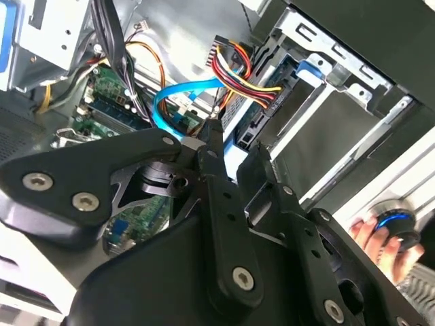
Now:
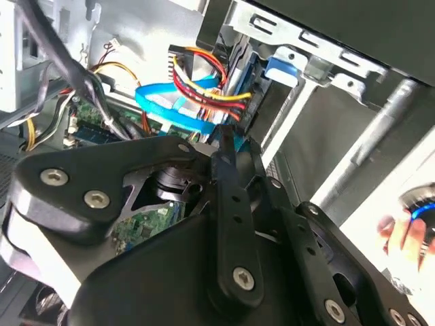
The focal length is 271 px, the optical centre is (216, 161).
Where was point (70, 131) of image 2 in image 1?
[87, 100]
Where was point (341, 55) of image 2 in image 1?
[361, 68]
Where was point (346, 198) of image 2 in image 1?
[342, 188]
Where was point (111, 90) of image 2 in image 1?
hidden
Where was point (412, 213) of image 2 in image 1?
[379, 221]
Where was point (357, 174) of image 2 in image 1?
[354, 168]
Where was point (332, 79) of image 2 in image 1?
[346, 87]
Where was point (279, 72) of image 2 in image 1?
[309, 73]
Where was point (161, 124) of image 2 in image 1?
[178, 107]
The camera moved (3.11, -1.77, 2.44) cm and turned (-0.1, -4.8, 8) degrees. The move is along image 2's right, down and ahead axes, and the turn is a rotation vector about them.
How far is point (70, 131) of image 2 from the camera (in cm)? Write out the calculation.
Same point in image 1: (87, 100)
Lens distortion: small
With the camera's turn undone = (87, 100) rotated by (0.1, 4.8, -8) degrees = (107, 118)
Disparity in x = 107 − 70 = 37 px
Pixels from centre = 107 − 216 = -109 px
Depth = (focal length × move right − pixels from centre × move ahead) / disparity = (271 × 3.11 − (-109) × 2.44) / 37 = (842.81 − (-265.96)) / 37 = 1108.77 / 37 = 30.0 cm
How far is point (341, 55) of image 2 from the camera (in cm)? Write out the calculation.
Same point in image 1: (361, 68)
Lens distortion: small
With the camera's turn undone = (361, 68) rotated by (0.1, 4.8, -8) degrees = (376, 41)
Disparity in x = 376 − 341 = 35 px
Pixels from centre = 376 − 216 = 160 px
Depth = (focal length × move right − pixels from centre × move ahead) / disparity = (271 × 3.11 − 160 × 2.44) / 35 = (842.81 − 390.4) / 35 = 452.41 / 35 = 12.9 cm
